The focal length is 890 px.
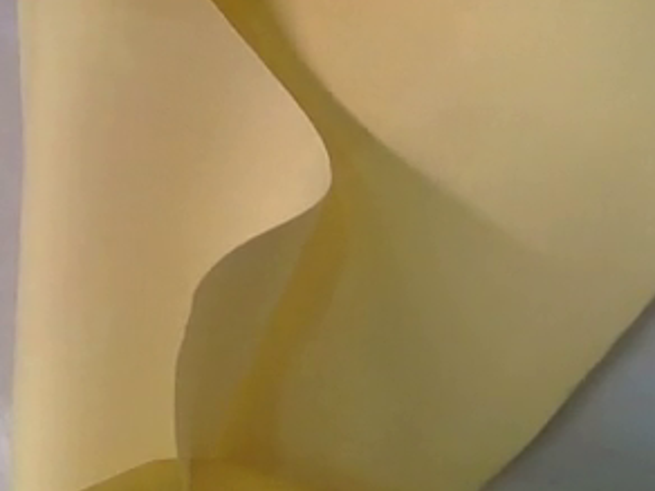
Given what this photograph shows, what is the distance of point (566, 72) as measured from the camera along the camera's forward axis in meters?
0.09

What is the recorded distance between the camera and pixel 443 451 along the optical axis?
92 millimetres

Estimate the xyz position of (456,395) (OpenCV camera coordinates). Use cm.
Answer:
(1.2, 1.5, 9.1)

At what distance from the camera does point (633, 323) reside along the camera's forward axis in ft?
0.29

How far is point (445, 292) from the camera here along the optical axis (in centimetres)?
9.1

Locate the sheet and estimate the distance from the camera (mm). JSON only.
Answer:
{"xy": [548, 75], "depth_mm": 88}

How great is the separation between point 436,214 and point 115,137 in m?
0.04

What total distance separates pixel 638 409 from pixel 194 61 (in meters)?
0.06

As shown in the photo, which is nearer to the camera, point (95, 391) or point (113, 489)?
point (113, 489)

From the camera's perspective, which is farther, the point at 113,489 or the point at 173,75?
the point at 173,75

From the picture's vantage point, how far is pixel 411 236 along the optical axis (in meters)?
0.09

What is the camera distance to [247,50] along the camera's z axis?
3.95 inches

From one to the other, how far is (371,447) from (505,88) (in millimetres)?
39

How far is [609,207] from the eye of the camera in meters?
0.09

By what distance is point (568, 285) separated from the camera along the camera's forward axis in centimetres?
8.9

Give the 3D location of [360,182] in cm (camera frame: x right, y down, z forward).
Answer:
(0.3, -0.7, 9.4)

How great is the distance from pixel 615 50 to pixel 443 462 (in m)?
0.04

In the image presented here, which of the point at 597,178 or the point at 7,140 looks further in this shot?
the point at 7,140
